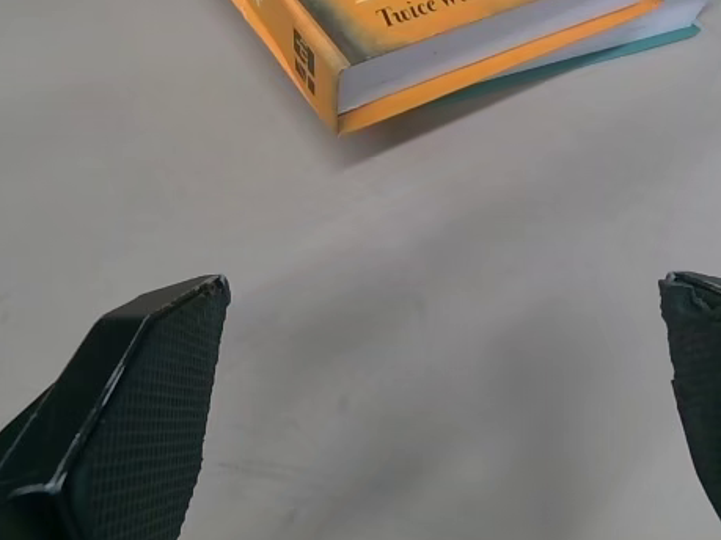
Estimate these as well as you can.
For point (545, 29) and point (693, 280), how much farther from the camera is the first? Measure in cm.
11.4

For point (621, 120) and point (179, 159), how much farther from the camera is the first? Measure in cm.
3.8

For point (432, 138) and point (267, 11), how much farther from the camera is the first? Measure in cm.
4.0

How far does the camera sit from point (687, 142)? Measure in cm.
24.1

